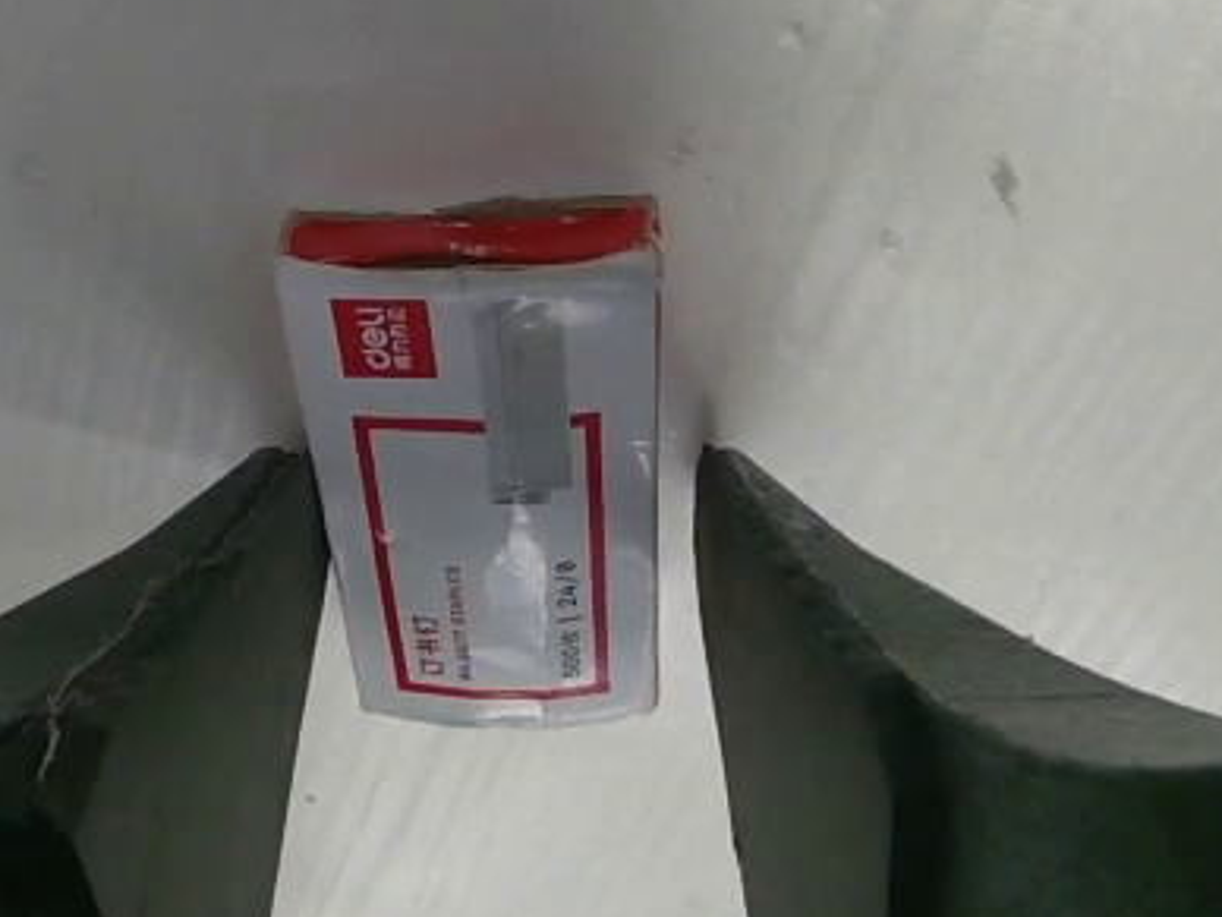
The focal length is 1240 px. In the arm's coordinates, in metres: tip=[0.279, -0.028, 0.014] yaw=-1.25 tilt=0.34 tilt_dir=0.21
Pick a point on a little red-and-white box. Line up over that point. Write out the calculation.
Little red-and-white box: pixel (477, 348)
Where the gripper would land: (503, 464)
Error right in the picture ≈ -0.004 m
Error up in the picture ≈ 0.024 m
Picture right, in the arm's axes = (cos(yaw), sin(yaw)) = (cos(-1.25), sin(-1.25)) = (0.315, -0.949)
Picture up, in the arm's axes = (-sin(yaw), cos(yaw)) = (0.949, 0.315)
Move = error right × picture right + error up × picture up = -0.004 × (0.315, -0.949) + 0.024 × (0.949, 0.315) = (0.022, 0.011) m
Target = tip + move = (0.279, -0.028) + (0.022, 0.011) = (0.301, -0.017) m
Distance to move = √(0.022² + 0.011²) = 0.025 m
Lined up before moving (within 0.02 m)? 0.025 ≥ 0.02, so no
